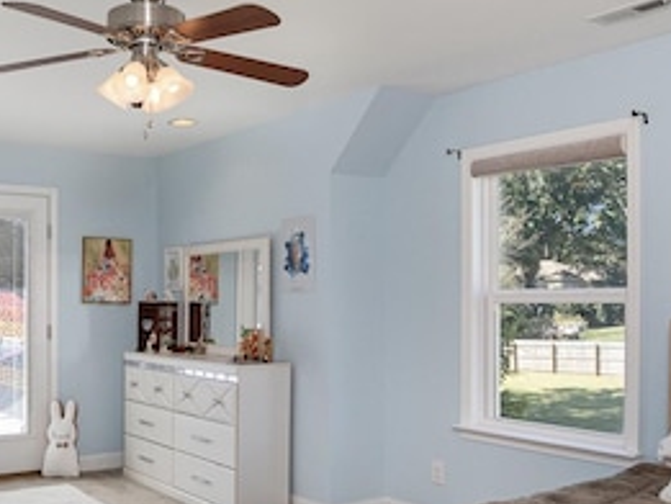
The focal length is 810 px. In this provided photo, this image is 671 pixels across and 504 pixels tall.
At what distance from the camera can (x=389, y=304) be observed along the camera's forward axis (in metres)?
4.81

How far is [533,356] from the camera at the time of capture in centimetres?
430

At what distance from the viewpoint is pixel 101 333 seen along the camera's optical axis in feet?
19.5

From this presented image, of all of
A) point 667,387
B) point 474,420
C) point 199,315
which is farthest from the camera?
point 199,315

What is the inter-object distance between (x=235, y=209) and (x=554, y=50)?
231 cm

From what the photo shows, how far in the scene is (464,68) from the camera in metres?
4.11

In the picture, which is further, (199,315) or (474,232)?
(199,315)

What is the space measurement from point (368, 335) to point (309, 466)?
0.84 meters

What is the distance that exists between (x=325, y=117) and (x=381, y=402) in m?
1.69

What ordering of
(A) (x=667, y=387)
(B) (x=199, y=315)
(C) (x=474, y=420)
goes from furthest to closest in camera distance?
(B) (x=199, y=315) → (C) (x=474, y=420) → (A) (x=667, y=387)

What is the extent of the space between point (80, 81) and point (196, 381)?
1.97 m

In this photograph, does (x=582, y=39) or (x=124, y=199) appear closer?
(x=582, y=39)

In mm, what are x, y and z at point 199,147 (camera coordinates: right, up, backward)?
(-1006, 750, -5797)

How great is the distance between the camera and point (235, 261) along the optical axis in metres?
5.38

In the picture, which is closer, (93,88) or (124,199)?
(93,88)

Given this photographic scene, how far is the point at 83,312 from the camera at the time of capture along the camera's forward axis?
19.2ft

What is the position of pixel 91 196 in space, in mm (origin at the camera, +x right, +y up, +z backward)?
(-1867, 422, -5932)

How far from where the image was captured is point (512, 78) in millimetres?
4302

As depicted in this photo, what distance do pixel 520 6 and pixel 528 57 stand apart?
0.71 meters

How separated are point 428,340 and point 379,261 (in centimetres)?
57

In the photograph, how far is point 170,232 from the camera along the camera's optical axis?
20.0 feet

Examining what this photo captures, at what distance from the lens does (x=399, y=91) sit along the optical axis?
4.46 m

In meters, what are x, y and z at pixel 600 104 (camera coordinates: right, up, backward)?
(1.15, 0.66, -3.97)
